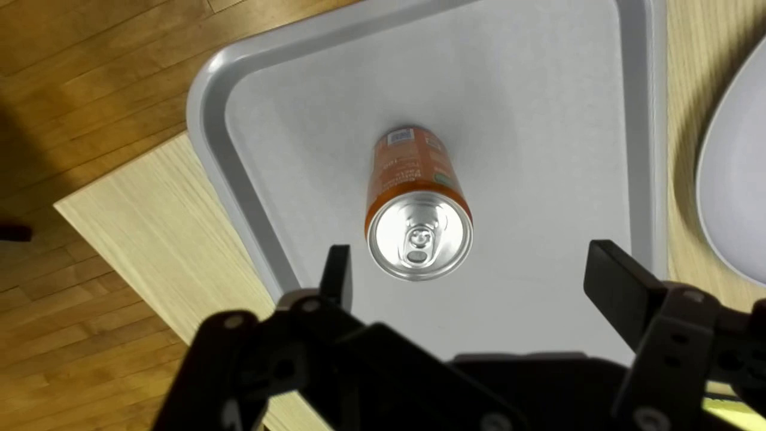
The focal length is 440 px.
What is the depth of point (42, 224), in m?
1.158
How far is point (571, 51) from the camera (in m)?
0.281
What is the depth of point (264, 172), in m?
0.317
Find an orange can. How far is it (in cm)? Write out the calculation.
Location: (419, 220)
Opposite edges: (365, 223), (459, 186)
Size in the image = √((459 - 365)² + (223 - 186)²) = 101 px
True size ≈ 5.2 cm
Depth = focal length × true size / size in the image = 440 × 5.2 / 101 = 22.7 cm
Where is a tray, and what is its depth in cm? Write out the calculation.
Location: (509, 73)
Opposite edges: (211, 181), (665, 181)
Size in the image = 665 - 211 = 454 px
True size ≈ 31.7 cm
Depth = focal length × true size / size in the image = 440 × 31.7 / 454 = 30.7 cm
